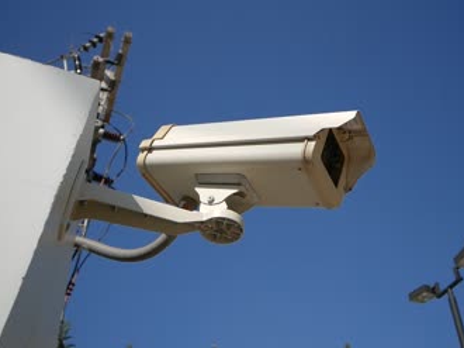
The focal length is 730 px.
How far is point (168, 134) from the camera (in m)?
1.14
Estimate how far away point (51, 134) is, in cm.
86.1
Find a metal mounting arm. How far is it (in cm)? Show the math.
Position in the image: (139, 212)
Opposite edges: (76, 202), (241, 219)
Apparent span = sqrt((241 - 76)^2 + (219 - 202)^2) = 166 px
Physical span ≈ 23.0 cm
Depth = focal length * physical span / apparent span = 730 * 23.0 / 166 = 101.1 cm
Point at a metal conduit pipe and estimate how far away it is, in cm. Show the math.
Position in the image: (134, 251)
Opposite edges: (76, 245), (197, 206)
Apparent span = sqrt((197 - 76)^2 + (245 - 206)^2) = 127 px
Physical span ≈ 21.8 cm
Depth = focal length * physical span / apparent span = 730 * 21.8 / 127 = 125.3 cm
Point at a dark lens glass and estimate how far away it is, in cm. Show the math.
Position in the image: (333, 158)
Opposite edges: (329, 130), (336, 185)
Apparent span = sqrt((336 - 329)^2 + (185 - 130)^2) = 55 px
Physical span ≈ 8.3 cm
Depth = focal length * physical span / apparent span = 730 * 8.3 / 55 = 110.2 cm
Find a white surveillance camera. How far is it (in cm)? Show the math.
Position in the image: (259, 159)
Opposite edges: (138, 165), (374, 154)
Apparent span = sqrt((374 - 138)^2 + (165 - 154)^2) = 236 px
Physical span ≈ 34.8 cm
Depth = focal length * physical span / apparent span = 730 * 34.8 / 236 = 107.6 cm
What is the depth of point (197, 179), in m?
1.10
